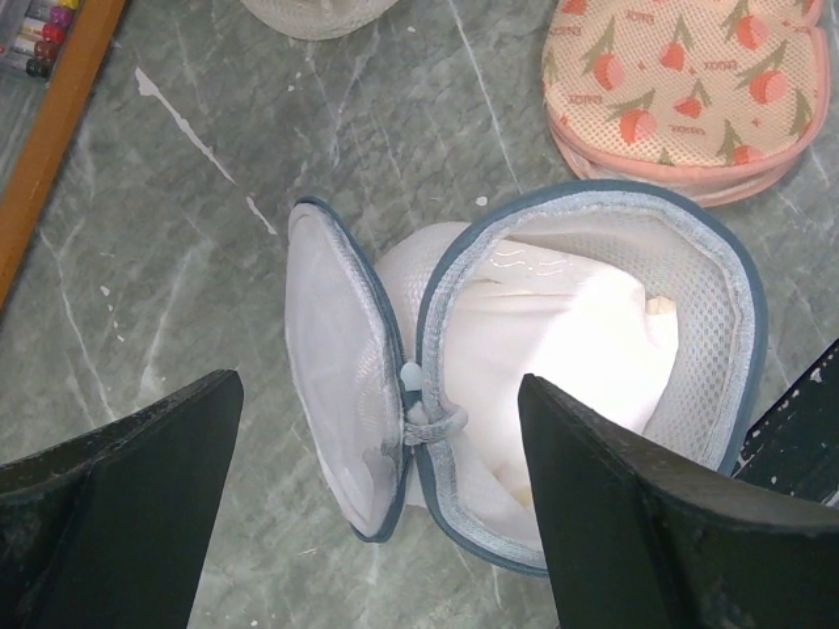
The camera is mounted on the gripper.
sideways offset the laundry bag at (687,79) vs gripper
About 19.2 centimetres to the right.
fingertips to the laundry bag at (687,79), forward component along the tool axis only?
Approx. 27.8 centimetres.
